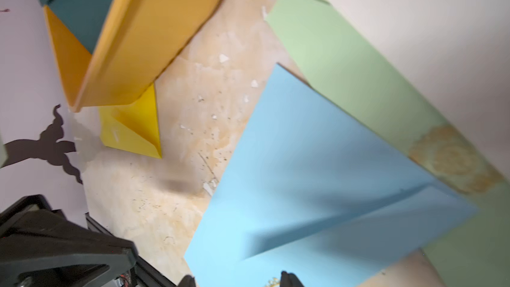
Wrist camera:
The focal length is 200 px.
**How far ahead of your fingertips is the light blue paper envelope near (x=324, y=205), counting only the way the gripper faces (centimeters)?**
4

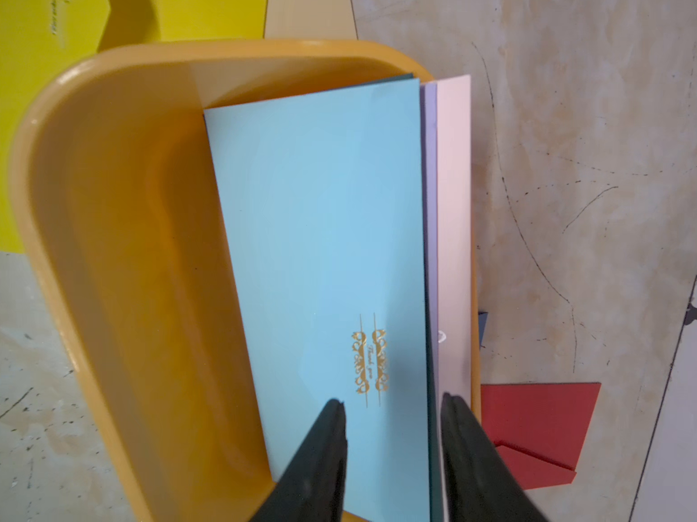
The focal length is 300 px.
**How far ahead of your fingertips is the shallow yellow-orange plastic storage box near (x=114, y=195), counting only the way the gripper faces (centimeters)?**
6

